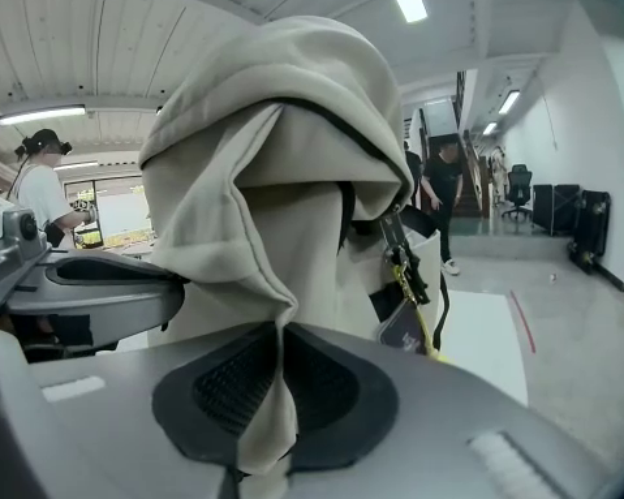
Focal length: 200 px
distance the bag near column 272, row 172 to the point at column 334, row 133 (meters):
0.041
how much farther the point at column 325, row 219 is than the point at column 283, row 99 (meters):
0.037
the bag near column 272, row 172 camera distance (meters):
0.107
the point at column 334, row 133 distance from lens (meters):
0.091
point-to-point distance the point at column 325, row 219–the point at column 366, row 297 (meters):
0.080
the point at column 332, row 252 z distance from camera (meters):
0.124
